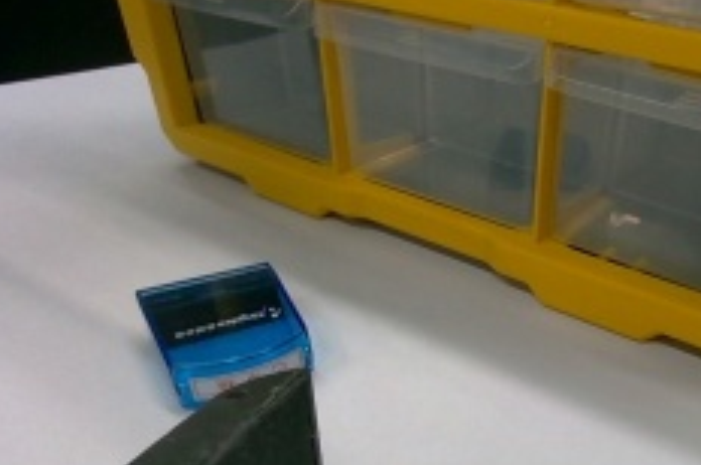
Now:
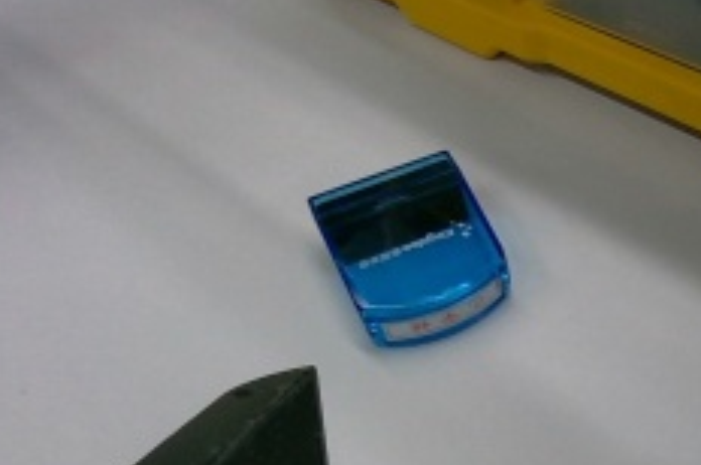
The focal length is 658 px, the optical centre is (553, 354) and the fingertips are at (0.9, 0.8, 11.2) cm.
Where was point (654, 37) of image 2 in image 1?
[447, 196]
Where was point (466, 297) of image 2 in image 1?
[271, 360]
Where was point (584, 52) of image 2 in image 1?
[393, 207]
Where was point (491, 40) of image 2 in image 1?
[320, 202]
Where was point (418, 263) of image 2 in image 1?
[230, 336]
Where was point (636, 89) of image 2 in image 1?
[433, 232]
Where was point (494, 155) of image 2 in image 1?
[313, 279]
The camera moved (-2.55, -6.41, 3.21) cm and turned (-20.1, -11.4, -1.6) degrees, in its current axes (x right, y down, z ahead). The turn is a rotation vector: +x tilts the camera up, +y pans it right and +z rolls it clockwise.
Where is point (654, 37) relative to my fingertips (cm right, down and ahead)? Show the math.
Match in image 1: (447, 196)
Lens distortion: small
With the camera's turn undone = (447, 196) rotated by (20.1, 11.4, 1.6) degrees = (582, -81)
Parallax in y = -81 − 37 = -118 px
Pixels from centre = -81 − 354 = -435 px
Depth = (focal length × move down − pixels from centre × move ahead) ÷ parallax = (658 × (-6.41) − (-435) × 3.21) ÷ (-118) = (-4217.78 − (-1396.35)) ÷ (-118) = -2821.43 ÷ (-118) = 23.9 cm
Right of the camera = (x − centre x) × depth ÷ focal length = (654 − 553) × 23.9 ÷ 658 = 3.7 cm
Down from the camera = (y − centre y) × depth ÷ focal length = (37 − 354) × 23.9 ÷ 658 = -11.5 cm
Offset = (right, down, depth) − fingertips = (3.7, -11.5, 23.9) − (0.9, 0.8, 11.2) = (2.8, -12.3, 12.7) cm
Would closing now pinch that exact spot? no
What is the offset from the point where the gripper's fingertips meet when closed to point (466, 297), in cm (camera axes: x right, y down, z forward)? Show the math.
Match in image 1: (271, 360)
Lens distortion: small
With the camera's turn undone = (271, 360) rotated by (20.1, 11.4, 1.6) degrees = (408, 120)
Parallax in y = 120 − 297 = -177 px
Pixels from centre = 120 − 354 = -234 px
Depth = (focal length × move down − pixels from centre × move ahead) ÷ parallax = (658 × (-6.41) − (-234) × 3.21) ÷ (-177) = (-4217.78 − (-751.14)) ÷ (-177) = -3466.64 ÷ (-177) = 19.6 cm
Right of the camera = (x − centre x) × depth ÷ focal length = (466 − 553) × 19.6 ÷ 658 = -2.6 cm
Down from the camera = (y − centre y) × depth ÷ focal length = (297 − 354) × 19.6 ÷ 658 = -1.7 cm
Offset = (right, down, depth) − fingertips = (-2.6, -1.7, 19.6) − (0.9, 0.8, 11.2) = (-3.5, -2.5, 8.4) cm
Would closing now pinch that exact spot? no
